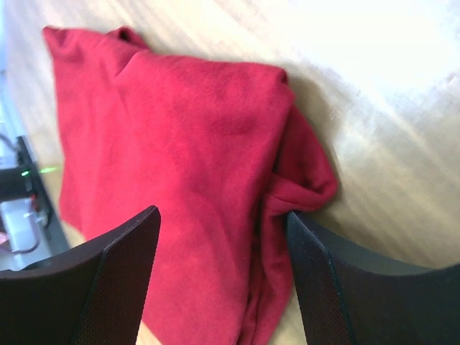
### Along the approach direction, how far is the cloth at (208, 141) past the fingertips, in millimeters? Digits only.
28

